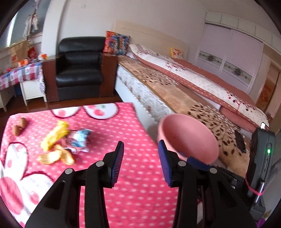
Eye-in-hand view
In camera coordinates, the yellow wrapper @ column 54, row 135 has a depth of 19 centimeters.
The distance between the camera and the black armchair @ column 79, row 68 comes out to 108 centimeters.
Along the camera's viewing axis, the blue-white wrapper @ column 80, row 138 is 21 centimeters out.
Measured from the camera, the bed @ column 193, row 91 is 72 centimeters away.
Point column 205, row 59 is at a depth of 224 centimeters.
